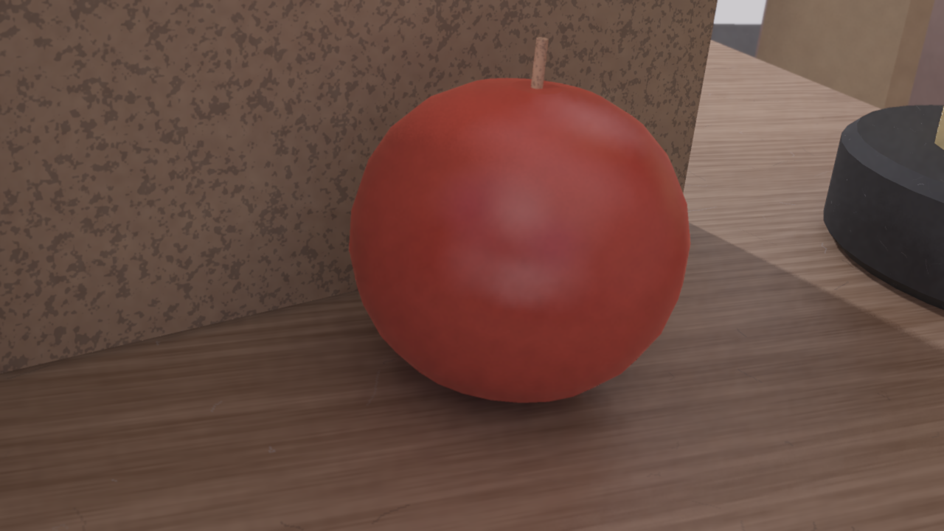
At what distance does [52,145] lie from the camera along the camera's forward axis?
0.742 feet

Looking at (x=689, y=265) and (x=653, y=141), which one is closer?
(x=653, y=141)

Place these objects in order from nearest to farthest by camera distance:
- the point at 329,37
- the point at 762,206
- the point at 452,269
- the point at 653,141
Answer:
the point at 452,269 → the point at 653,141 → the point at 329,37 → the point at 762,206

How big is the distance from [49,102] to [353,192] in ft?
0.263

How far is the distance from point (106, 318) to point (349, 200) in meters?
0.066

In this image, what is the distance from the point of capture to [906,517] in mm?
221

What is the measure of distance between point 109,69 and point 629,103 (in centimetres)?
16.0

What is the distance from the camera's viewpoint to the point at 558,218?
21.0 cm

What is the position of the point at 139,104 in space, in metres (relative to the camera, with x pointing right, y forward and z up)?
(-0.070, 0.235, 0.034)

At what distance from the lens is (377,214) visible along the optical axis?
225 mm

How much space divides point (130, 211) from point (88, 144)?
0.018 metres

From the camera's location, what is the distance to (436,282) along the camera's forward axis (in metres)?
0.215

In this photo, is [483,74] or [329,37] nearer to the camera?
[329,37]

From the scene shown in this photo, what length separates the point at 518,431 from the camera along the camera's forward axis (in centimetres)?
23.7

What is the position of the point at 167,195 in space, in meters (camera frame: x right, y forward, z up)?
(-0.067, 0.247, 0.015)

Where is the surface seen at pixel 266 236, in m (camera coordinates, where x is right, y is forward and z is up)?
(-0.049, 0.268, 0.007)

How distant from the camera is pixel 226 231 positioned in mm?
260

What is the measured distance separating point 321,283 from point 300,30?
6.5cm

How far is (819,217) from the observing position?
38.3 cm

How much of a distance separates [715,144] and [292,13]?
0.246 meters

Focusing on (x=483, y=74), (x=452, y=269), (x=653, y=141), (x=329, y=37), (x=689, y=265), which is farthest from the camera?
(x=689, y=265)

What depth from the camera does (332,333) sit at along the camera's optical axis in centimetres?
27.0

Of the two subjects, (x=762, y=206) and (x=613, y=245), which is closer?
(x=613, y=245)
